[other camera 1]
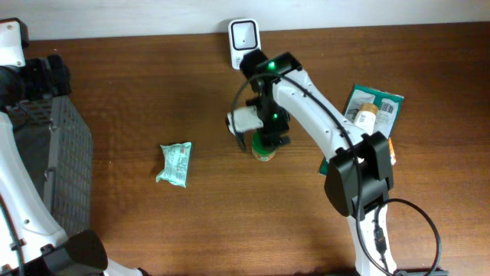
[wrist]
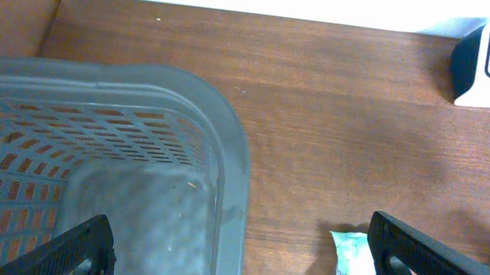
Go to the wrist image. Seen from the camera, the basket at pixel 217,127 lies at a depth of 171 mm.
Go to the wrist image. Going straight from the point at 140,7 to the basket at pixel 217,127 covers 474 mm.
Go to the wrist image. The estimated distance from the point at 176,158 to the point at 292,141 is 200 mm.
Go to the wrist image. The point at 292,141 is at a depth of 457 mm.
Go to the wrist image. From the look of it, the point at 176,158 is 377 mm from the camera.
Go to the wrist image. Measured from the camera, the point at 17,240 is 320 mm away.
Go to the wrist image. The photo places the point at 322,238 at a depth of 419 mm.
